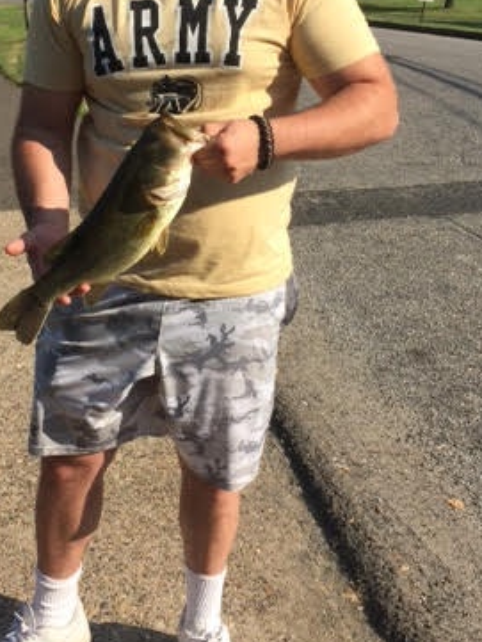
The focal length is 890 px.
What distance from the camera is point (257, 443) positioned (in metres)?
2.40

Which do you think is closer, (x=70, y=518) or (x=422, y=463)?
(x=70, y=518)

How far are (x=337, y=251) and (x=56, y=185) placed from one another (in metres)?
4.42

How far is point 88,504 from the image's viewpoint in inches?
98.8

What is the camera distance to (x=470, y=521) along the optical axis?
3462mm

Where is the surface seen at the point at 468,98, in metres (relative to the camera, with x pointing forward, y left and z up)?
(12.88, -3.28, 3.21)

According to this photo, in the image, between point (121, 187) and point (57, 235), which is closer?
point (121, 187)

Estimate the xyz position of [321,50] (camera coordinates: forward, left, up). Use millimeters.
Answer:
(2089, -191, 643)

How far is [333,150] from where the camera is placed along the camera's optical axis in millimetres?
2099

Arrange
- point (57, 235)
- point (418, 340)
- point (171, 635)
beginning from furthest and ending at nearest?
point (418, 340) → point (171, 635) → point (57, 235)

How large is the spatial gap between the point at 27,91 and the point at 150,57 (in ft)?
1.34

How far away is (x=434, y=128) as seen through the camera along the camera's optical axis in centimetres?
1096

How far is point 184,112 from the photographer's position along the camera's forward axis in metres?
2.09

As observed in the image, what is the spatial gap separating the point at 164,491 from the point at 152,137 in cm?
201

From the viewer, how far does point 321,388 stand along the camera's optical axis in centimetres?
448

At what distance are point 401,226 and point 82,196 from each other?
505 centimetres

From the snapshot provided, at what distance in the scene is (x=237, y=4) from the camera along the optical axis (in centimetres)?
203

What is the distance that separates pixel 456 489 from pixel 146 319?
6.29ft

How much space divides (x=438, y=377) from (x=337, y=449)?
0.95 m

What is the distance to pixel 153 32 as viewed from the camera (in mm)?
2037

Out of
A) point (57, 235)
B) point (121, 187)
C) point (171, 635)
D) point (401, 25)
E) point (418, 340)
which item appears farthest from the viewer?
point (401, 25)

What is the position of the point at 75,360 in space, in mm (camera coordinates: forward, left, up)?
(2262, 421, -99)

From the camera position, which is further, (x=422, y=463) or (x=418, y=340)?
(x=418, y=340)
